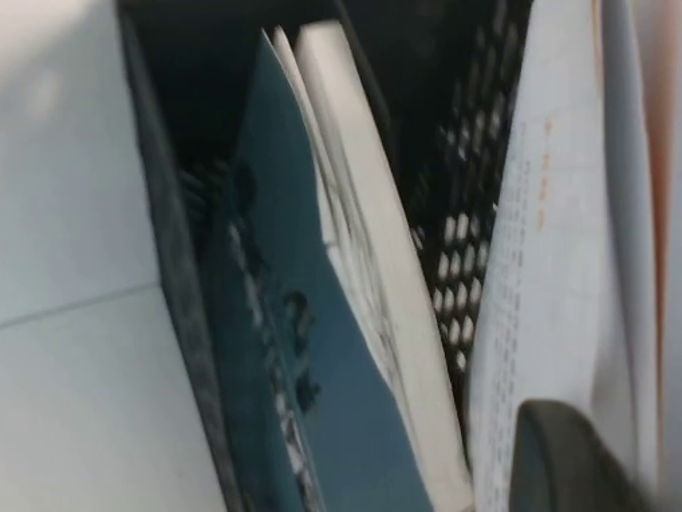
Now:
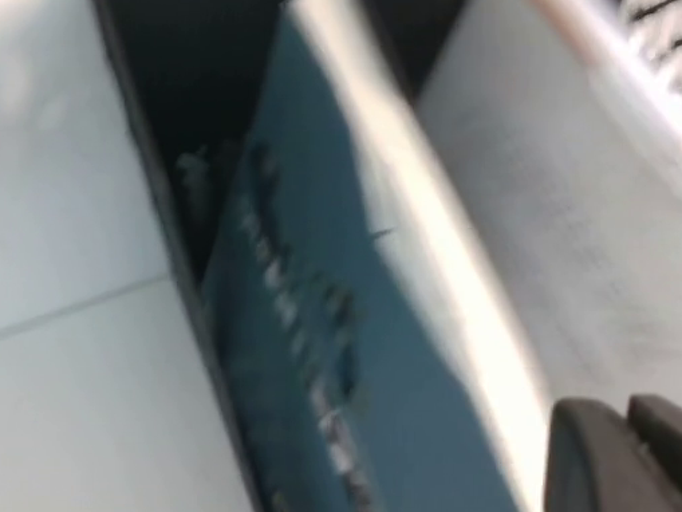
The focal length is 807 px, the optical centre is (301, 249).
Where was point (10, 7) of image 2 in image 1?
[44, 26]
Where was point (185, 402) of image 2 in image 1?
[167, 405]
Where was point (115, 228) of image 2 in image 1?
[113, 235]
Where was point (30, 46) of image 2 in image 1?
[57, 62]
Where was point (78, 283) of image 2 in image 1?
[72, 286]
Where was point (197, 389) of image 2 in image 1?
[179, 393]
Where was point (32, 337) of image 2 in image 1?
[23, 335]
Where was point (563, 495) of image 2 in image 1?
on the gripper
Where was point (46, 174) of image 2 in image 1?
[56, 180]
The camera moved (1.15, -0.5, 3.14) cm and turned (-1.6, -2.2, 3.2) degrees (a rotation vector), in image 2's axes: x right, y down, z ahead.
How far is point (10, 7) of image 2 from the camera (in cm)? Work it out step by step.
In image 1: (44, 26)
Lens distortion: small
Without the rotation = (44, 26) rotated by (1.6, 2.2, -3.2) degrees = (63, 18)
Parallax in x = 63 - 10 = 53 px
Pixels from centre = 63 - 301 = -238 px
Depth = (focal length * move right - pixels from centre * move ahead) / parallax = (807 * 1.15 - (-238) * 3.14) / 53 = (928.05 - (-747.32)) / 53 = 1675.37 / 53 = 31.6 cm
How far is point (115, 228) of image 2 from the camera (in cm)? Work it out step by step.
In image 1: (113, 235)
Lens distortion: small
Without the rotation = (113, 235) rotated by (1.6, 2.2, -3.2) degrees = (144, 222)
Parallax in x = 144 - 115 = 29 px
Pixels from centre = 144 - 301 = -157 px
Depth = (focal length * move right - pixels from centre * move ahead) / parallax = (807 * 1.15 - (-157) * 3.14) / 29 = (928.05 - (-492.98)) / 29 = 1421.03 / 29 = 49.0 cm
